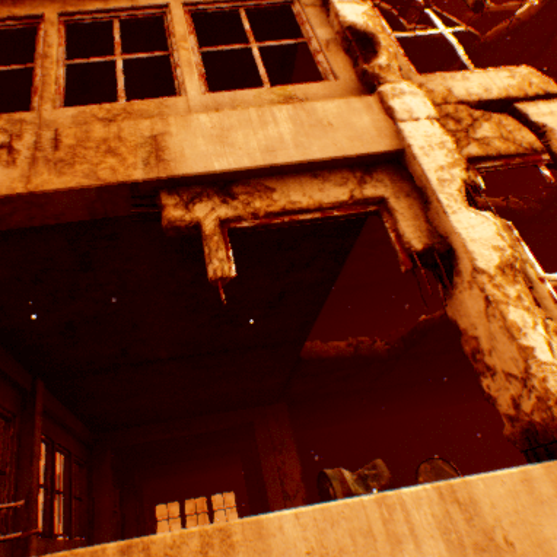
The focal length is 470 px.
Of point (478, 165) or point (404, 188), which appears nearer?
point (404, 188)

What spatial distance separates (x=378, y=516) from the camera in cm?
269

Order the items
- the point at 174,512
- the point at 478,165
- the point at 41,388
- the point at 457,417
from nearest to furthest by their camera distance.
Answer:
the point at 478,165 < the point at 41,388 < the point at 457,417 < the point at 174,512

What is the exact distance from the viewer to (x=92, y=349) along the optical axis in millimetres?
6996

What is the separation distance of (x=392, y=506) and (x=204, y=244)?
6.47ft

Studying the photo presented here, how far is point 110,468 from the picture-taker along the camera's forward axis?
38.2 ft

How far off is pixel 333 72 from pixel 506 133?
65.2 inches

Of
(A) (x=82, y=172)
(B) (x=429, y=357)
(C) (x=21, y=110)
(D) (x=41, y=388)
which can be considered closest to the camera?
(A) (x=82, y=172)

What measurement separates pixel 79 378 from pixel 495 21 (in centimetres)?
1558

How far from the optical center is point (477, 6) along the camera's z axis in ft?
18.1

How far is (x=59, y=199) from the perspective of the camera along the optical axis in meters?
3.42

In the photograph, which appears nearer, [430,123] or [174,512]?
[430,123]

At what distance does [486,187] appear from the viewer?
17601mm

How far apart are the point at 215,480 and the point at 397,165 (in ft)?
81.0

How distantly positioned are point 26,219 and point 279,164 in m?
2.12

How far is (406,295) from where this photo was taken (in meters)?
16.6

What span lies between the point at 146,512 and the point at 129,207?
2305 centimetres

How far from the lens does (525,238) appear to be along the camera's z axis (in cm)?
1476

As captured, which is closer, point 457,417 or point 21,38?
point 21,38

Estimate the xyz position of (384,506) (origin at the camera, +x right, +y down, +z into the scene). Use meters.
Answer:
(0.52, 1.16, 2.72)

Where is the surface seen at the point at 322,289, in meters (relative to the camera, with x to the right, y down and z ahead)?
(0.59, 0.11, 6.89)

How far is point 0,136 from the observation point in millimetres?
3491

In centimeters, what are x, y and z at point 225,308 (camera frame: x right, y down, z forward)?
(-79, 40, 672)
